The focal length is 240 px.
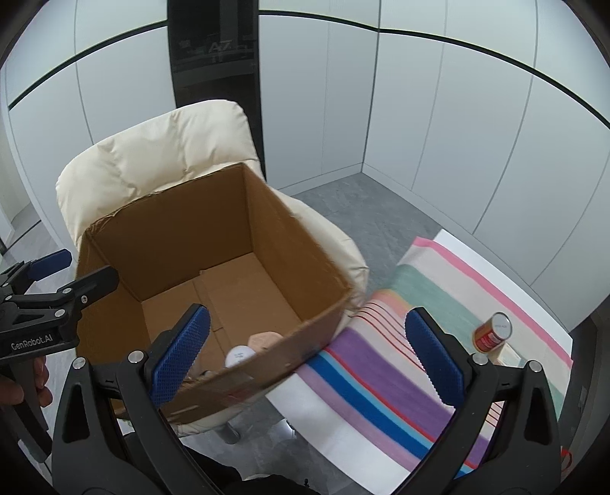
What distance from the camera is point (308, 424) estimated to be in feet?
0.813

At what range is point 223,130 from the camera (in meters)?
0.486

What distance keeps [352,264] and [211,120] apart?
45.0 centimetres

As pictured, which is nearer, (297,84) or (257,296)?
(257,296)

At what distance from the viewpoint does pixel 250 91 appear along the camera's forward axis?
853mm

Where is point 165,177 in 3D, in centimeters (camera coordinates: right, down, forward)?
(-33.6, -15.0, 47.2)

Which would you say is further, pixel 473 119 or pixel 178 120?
pixel 473 119

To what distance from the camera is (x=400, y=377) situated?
29.3cm

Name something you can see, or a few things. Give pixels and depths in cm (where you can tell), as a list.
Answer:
- open cardboard box (267, 229): 37.8 cm
- chair (160, 152): 44.2 cm
- jar (239, 356)
- striped cloth (419, 289): 40.5 cm
- red can (492, 331): 27.7 cm

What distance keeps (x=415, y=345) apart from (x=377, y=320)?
0.961ft

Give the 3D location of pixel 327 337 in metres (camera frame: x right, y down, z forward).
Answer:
(0.028, 0.128, 0.287)

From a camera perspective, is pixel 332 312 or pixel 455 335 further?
pixel 455 335

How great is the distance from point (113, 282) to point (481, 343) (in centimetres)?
50.5

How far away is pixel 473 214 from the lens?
1.025 metres

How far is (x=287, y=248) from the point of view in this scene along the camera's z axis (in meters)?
0.332

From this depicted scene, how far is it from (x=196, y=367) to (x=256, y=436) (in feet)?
1.544

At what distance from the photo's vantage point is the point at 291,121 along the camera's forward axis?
3.523ft

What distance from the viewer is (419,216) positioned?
4.248 ft
